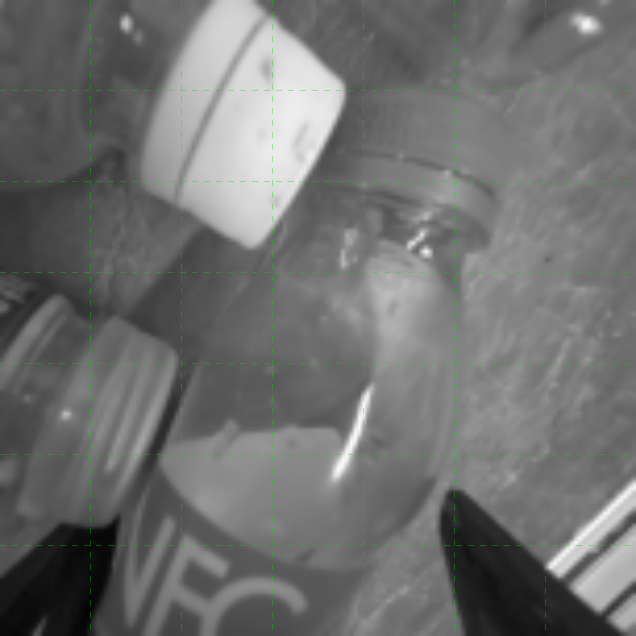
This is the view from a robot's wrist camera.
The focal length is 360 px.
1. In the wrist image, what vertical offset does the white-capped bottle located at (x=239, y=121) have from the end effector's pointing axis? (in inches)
Up 3 in
